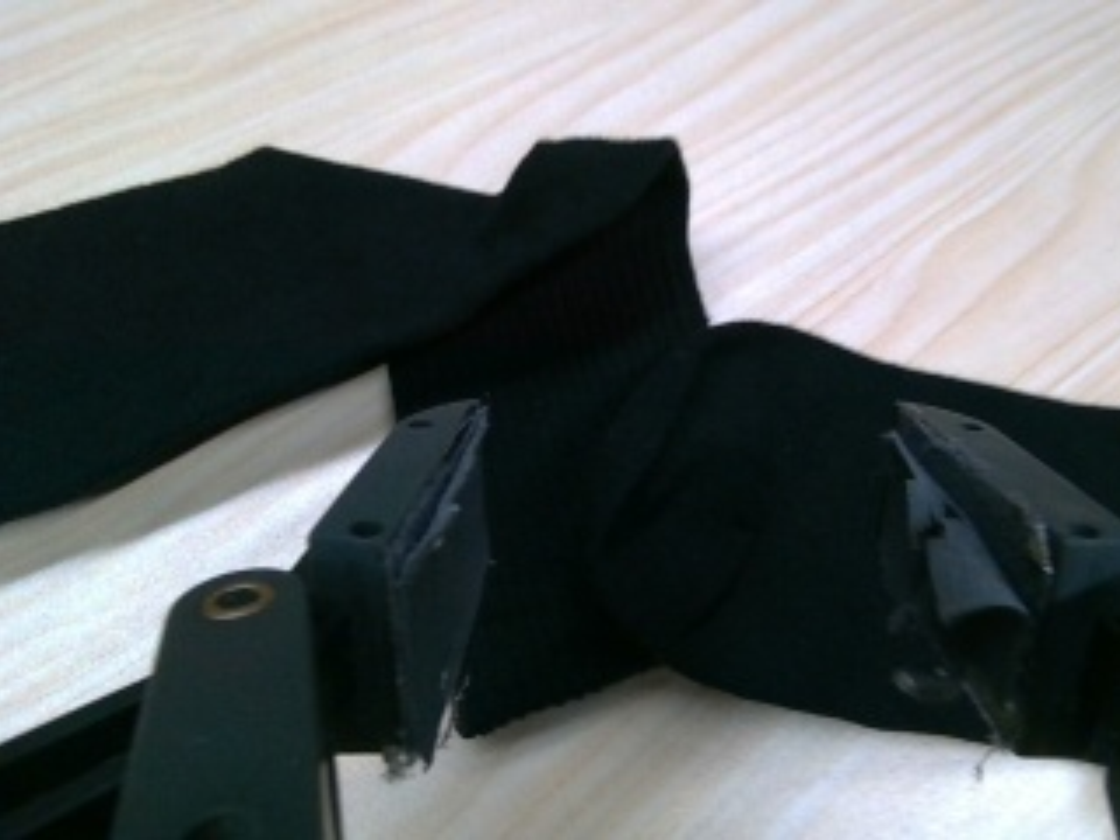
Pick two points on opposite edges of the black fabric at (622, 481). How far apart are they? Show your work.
Physical size ≈ 11.5 cm
Edge pixels: (621, 674), (625, 146)
Apparent size = √((625 - 621)² + (674 - 146)²) = 528 px
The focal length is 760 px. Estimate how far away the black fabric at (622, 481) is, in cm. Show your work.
Distance from the camera = focal length × physical size / apparent size = 760 × 11.5 / 528 = 16.6 cm
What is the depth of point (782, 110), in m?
0.216
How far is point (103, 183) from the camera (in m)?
0.182
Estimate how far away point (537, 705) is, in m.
0.138
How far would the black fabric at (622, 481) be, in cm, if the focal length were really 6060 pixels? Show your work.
Distance from the camera = focal length × physical size / apparent size = 6060 × 11.5 / 528 = 132.0 cm
